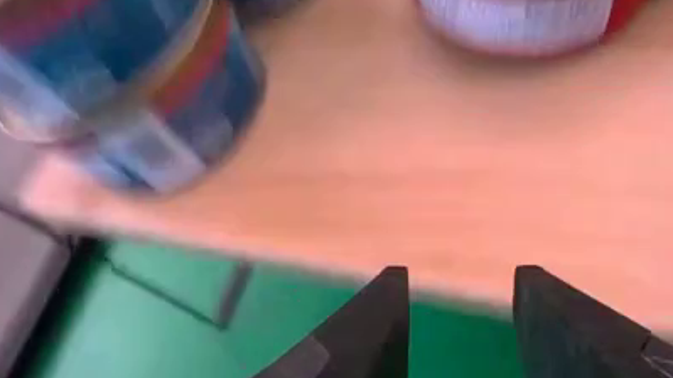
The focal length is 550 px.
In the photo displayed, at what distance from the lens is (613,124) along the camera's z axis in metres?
0.169

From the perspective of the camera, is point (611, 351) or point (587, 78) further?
point (587, 78)

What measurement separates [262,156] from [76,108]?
6.7cm

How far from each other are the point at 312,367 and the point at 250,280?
298 millimetres

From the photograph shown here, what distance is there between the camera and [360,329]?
0.077 metres

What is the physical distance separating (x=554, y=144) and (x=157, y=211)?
160 millimetres

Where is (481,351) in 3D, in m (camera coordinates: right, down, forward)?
(0.075, 0.084, 0.274)

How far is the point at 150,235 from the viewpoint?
233 mm

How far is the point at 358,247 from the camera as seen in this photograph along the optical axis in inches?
7.42

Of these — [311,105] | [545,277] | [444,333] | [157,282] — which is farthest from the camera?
[157,282]

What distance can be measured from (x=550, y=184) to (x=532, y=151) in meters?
0.015

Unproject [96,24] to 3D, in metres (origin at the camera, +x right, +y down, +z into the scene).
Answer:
(-0.071, -0.049, 0.175)

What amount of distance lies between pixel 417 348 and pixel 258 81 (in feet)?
0.523

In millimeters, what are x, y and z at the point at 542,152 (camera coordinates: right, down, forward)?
(69, -12, 176)

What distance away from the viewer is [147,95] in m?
0.199

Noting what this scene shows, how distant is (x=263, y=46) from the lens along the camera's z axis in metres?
0.263

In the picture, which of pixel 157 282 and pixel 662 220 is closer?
pixel 662 220

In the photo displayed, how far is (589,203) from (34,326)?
0.392m

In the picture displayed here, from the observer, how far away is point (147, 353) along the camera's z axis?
36.1cm

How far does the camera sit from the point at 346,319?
8.1 centimetres

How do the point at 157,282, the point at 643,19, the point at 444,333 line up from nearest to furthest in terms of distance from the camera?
1. the point at 643,19
2. the point at 444,333
3. the point at 157,282

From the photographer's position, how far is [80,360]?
38.0cm
